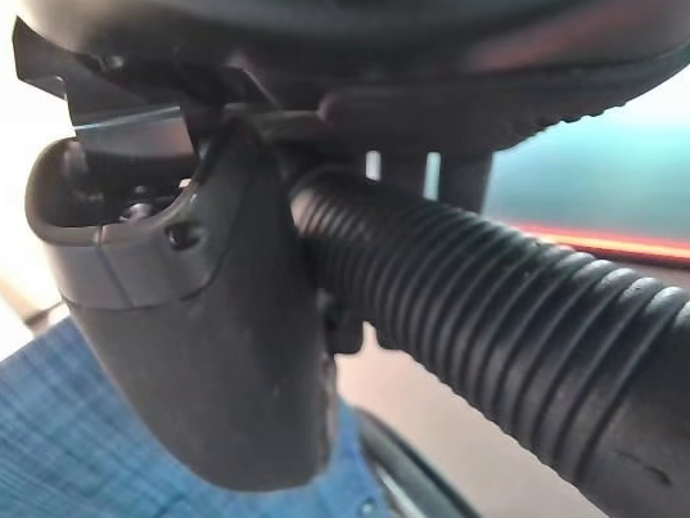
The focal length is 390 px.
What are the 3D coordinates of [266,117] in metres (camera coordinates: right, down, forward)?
(-0.014, -0.026, 0.073)

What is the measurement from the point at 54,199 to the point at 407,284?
0.057 meters

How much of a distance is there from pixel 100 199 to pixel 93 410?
5.9 cm

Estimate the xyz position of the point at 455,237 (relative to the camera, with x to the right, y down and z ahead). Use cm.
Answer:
(1.9, -0.4, 6.5)

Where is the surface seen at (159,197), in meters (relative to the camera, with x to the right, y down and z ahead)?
(-0.029, -0.010, 0.062)

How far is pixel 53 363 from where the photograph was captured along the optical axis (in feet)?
0.280

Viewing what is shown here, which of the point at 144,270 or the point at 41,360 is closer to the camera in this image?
the point at 144,270

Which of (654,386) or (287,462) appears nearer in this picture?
(654,386)

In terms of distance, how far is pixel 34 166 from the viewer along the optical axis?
6.4 cm

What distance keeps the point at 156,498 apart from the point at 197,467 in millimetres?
59

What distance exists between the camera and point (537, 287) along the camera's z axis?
55 mm

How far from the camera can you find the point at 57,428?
90 mm

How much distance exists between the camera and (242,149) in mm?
65

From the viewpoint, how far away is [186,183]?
0.201 ft

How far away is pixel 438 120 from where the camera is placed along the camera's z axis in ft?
0.208

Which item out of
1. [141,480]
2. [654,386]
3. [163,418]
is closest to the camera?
[654,386]

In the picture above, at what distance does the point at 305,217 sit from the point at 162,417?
0.048m

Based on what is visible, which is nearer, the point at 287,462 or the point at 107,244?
the point at 107,244

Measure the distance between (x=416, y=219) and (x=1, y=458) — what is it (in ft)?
0.340

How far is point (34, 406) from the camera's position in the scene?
0.085 m

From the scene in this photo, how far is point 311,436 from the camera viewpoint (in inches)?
3.73

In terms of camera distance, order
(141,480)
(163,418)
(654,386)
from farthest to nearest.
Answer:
(141,480)
(163,418)
(654,386)

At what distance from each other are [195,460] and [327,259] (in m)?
0.053
